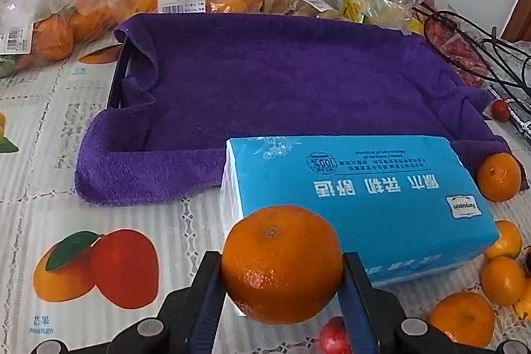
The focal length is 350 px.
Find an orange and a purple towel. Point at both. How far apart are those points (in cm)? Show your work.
Orange: pixel (281, 261), depth ≈ 9.6 cm
Purple towel: pixel (206, 80), depth ≈ 30.7 cm
Gap in the image plane ≈ 13.0 cm
Depth gap = 30.7 - 9.6 = 21.1 cm
Straight-line distance = sqrt(gap in the image plane^2 + depth gap^2) = sqrt(13.0^2 + 21.1^2) = 24.8 cm
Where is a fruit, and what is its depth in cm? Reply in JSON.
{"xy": [501, 274], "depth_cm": 19.9}
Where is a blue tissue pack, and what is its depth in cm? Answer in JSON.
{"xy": [401, 203], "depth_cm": 17.7}
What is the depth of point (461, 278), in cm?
22.0
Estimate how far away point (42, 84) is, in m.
0.273
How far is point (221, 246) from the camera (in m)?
0.208
